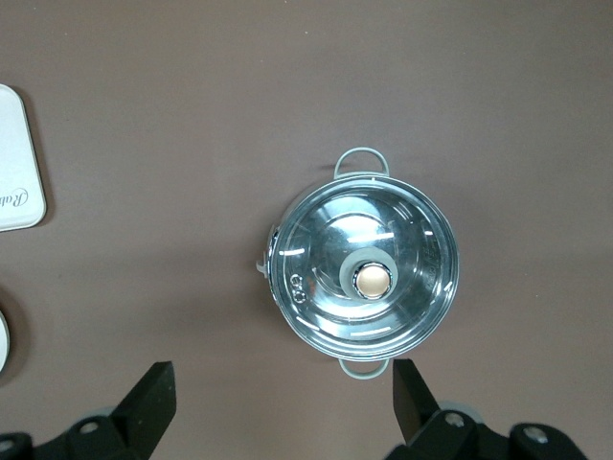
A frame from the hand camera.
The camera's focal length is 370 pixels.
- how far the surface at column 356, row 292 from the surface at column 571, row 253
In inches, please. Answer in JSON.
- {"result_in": 16}
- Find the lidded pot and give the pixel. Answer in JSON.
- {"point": [365, 279]}
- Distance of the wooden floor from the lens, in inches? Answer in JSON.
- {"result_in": null}
